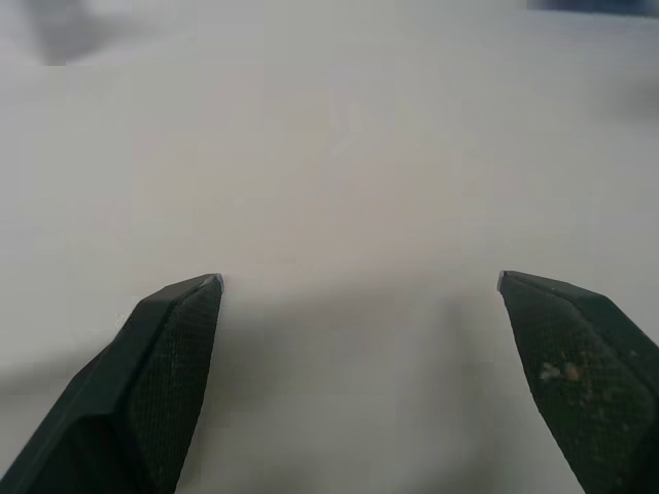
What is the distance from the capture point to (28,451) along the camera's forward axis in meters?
0.055

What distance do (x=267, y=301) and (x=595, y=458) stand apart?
2.90 inches

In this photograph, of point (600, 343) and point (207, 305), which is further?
point (207, 305)

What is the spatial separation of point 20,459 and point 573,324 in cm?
8.8

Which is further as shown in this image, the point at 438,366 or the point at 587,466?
the point at 438,366

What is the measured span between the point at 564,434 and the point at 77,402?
0.268 ft

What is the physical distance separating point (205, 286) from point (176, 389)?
24 mm

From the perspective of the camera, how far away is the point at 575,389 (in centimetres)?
7.1

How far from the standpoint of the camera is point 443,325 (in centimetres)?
10.5

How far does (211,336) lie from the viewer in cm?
8.8

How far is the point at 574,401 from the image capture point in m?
0.072

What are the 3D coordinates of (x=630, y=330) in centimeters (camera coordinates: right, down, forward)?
(5.0, 1.4, 6.7)

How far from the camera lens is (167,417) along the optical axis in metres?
0.069

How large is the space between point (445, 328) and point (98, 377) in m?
0.078

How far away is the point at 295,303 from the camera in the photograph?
104 millimetres

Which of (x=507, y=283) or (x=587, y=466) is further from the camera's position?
(x=507, y=283)

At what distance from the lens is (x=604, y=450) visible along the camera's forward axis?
0.065 m

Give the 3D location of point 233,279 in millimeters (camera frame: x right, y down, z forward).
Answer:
(-25, 8, 106)

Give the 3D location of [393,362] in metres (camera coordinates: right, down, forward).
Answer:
(0.016, 0.028, 0.099)

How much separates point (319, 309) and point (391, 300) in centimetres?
2.0

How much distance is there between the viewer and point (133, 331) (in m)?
0.068
